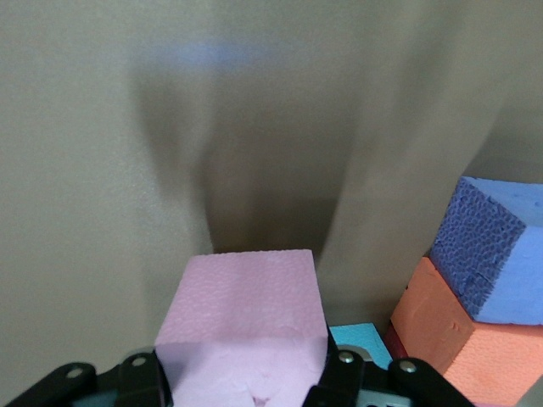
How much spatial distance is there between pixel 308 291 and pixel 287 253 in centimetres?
3.1

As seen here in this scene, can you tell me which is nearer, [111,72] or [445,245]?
[111,72]

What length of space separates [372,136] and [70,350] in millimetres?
235

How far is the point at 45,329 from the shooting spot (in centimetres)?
20.5

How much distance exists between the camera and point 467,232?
0.614ft

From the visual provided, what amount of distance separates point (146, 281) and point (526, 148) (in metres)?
0.242

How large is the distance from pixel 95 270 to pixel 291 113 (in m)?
0.143

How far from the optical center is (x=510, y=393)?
0.197 metres

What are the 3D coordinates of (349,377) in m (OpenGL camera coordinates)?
(0.024, -0.054, -0.101)

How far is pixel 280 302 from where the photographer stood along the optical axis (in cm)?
12.4

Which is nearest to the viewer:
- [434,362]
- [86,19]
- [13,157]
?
[86,19]

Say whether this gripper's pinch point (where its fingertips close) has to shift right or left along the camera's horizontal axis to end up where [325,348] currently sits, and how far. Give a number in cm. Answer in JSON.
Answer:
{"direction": "right", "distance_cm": 2.8}

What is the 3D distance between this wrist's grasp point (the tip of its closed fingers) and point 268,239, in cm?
5.2

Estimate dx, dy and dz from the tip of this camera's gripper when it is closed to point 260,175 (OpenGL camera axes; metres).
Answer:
(0.004, 0.075, -0.013)

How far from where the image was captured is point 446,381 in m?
0.099

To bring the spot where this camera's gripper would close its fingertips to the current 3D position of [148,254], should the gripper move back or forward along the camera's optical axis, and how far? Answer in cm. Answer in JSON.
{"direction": "forward", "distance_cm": 2.6}

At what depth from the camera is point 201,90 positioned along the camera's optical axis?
0.499ft

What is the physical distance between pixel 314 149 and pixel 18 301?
0.637 ft

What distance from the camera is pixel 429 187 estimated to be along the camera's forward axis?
197mm

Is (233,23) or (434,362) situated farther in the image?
(434,362)

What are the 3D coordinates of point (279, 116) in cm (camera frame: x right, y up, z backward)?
(0.3, 4.4, -16.3)

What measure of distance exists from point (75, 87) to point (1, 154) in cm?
5.0

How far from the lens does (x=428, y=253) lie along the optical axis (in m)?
0.223

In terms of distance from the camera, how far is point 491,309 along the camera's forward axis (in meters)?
0.168

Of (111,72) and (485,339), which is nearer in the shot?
(111,72)

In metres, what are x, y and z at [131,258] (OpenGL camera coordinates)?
(-0.082, -0.031, -0.190)

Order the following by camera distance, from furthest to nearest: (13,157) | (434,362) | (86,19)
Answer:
1. (434,362)
2. (13,157)
3. (86,19)
